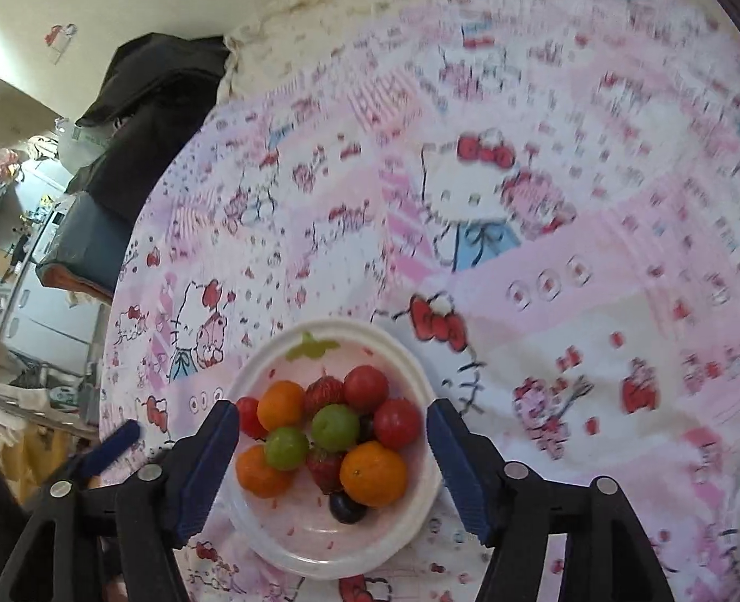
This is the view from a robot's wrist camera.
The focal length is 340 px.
Camera distance of the bowl near (417, 376)?
A) 15.9 inches B) 8.2 inches
B)
For this photo, is the black bag near (150, 120) or pixel (403, 174) closer to the camera?
A) pixel (403, 174) B) the black bag near (150, 120)
A)
Distance from the red tomato near (248, 415) to the orange near (374, 473)?
A) 2.9 inches B) 4.8 inches C) 1.1 inches D) 1.7 inches
B)
